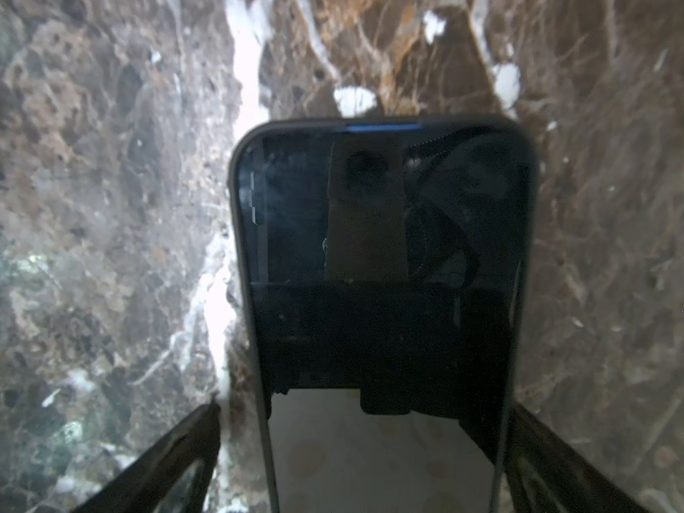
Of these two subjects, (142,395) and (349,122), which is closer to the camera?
(349,122)

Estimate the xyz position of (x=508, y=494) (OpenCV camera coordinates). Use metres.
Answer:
(0.061, 0.081, 0.101)

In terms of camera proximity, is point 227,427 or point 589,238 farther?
point 227,427

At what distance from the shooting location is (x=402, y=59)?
71 millimetres

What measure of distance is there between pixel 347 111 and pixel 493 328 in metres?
0.069

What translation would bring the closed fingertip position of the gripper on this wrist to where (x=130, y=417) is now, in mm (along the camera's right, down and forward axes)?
(-76, 2, 8)

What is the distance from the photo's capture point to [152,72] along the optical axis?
76 millimetres

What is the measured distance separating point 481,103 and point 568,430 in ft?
0.340

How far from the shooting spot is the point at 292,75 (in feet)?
0.242

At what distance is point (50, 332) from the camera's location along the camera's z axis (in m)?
0.096

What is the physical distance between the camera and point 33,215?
87 millimetres

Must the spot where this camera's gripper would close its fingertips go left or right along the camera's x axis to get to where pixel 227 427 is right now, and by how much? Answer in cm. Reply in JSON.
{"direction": "left", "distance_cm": 4.3}

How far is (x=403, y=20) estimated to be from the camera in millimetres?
69

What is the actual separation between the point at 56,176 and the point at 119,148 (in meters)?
0.020

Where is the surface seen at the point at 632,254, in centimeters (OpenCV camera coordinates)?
(8.4, -0.1, 7.8)

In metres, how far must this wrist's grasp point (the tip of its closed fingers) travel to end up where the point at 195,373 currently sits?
0.054

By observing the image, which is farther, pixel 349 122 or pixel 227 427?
pixel 227 427

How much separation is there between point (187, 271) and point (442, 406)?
0.086m

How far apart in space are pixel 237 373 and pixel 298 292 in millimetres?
38

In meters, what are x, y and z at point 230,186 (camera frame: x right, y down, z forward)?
(-0.030, -0.018, 0.079)

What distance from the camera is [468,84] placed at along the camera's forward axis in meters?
0.071

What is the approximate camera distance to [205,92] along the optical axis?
0.076 m

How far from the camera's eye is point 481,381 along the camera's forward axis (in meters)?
0.084

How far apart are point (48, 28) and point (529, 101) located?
0.401 feet

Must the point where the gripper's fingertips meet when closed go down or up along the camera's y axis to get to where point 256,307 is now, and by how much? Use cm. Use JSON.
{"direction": "up", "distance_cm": 3.7}
